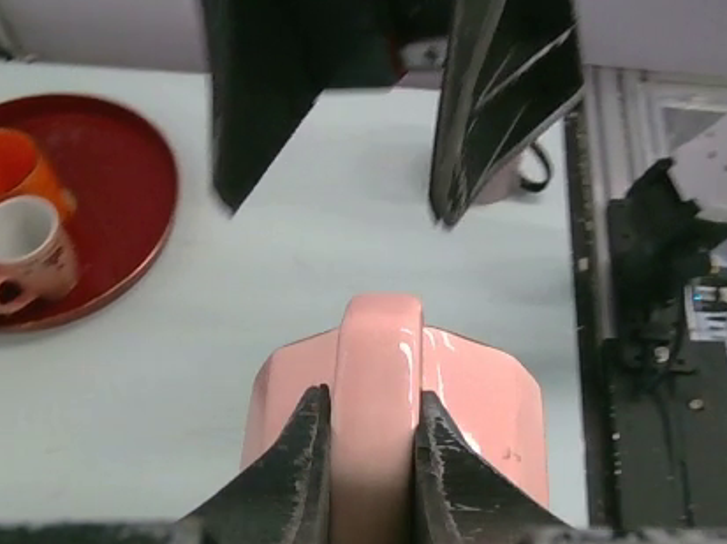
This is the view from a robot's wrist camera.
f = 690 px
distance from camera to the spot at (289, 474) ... 9.5 cm
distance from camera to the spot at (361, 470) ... 9.7 cm
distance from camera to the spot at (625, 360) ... 62.4 cm
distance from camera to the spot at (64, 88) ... 83.7 cm
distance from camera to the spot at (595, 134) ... 79.0 cm
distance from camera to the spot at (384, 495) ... 8.7 cm
